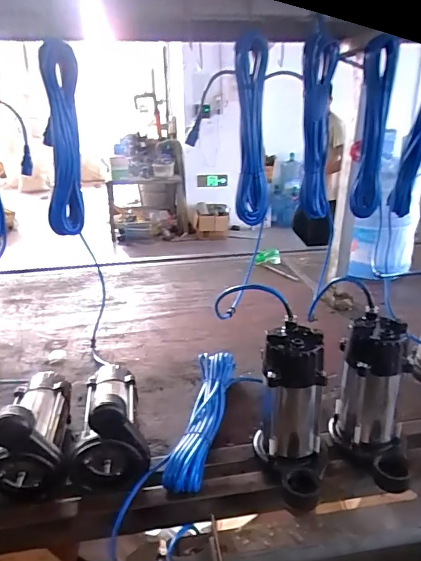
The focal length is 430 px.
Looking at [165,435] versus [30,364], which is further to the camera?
[30,364]

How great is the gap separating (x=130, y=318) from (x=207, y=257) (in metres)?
0.531

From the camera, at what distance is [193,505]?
64.7 centimetres

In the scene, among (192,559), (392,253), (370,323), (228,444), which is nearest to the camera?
(192,559)

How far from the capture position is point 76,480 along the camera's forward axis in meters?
0.675

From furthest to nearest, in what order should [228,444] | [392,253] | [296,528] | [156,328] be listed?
[392,253] > [156,328] > [228,444] > [296,528]

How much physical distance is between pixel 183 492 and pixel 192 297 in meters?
0.722

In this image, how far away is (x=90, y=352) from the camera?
3.429ft

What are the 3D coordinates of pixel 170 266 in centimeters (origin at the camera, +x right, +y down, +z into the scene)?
(-14.9, -5.3, 159.6)

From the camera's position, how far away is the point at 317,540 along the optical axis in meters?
0.575

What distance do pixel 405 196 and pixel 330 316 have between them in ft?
1.265

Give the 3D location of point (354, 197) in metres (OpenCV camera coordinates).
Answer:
(0.334, -0.193, 0.987)

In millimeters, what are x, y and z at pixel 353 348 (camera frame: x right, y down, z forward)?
(215, 101, 642)

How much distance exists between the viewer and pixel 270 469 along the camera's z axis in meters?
0.667

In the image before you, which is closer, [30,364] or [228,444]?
[228,444]

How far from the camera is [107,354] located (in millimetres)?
1030

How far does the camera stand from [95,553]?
119.3 centimetres

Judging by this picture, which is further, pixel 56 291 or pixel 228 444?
pixel 56 291

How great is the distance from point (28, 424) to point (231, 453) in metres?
0.336

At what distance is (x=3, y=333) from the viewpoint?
44.64 inches

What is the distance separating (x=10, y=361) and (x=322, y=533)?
0.774 m

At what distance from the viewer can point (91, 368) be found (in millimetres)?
993

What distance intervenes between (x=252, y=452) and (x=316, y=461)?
123mm
